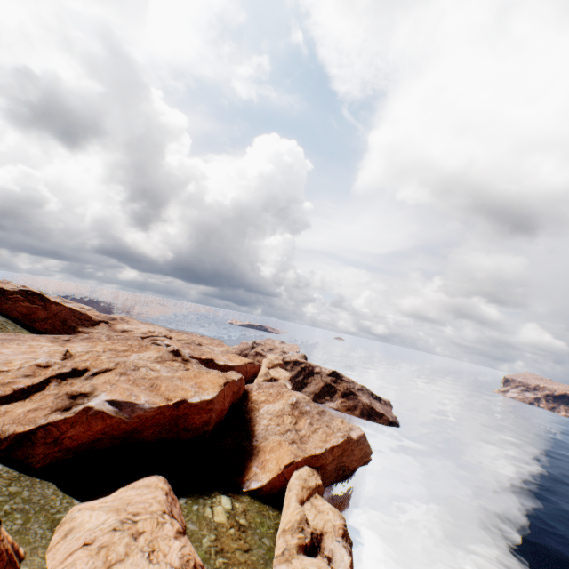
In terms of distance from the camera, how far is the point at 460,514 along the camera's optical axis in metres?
43.7

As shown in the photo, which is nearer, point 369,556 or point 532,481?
point 369,556

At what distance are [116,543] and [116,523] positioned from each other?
1.66 metres

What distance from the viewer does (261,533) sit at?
29.8 meters

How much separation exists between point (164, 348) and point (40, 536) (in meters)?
43.9

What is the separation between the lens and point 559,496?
56469 mm

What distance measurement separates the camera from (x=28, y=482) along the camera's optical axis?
23.6 metres

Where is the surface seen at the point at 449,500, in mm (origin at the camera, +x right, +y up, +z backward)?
(27046, -35502, -46656)

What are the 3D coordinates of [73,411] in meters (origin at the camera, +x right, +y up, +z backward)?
(-20.67, -12.40, -27.84)

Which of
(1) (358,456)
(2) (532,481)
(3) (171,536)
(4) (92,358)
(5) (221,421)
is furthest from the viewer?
(2) (532,481)

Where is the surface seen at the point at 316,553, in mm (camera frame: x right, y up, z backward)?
(3185, -26395, -27922)

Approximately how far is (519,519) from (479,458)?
23.4 m

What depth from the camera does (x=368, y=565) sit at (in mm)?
30938

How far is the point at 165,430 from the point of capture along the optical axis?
123 feet

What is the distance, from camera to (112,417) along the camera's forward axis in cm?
2966

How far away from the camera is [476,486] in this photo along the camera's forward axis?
53281mm

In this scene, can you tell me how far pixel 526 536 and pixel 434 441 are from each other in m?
30.2

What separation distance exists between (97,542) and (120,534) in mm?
1365

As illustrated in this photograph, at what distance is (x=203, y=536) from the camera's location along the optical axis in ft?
86.1

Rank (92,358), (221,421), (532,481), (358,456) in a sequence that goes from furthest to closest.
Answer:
(532,481)
(221,421)
(358,456)
(92,358)

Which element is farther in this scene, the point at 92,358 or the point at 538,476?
the point at 538,476

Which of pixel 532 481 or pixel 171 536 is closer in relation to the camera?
pixel 171 536

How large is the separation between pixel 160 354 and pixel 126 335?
21.2 meters
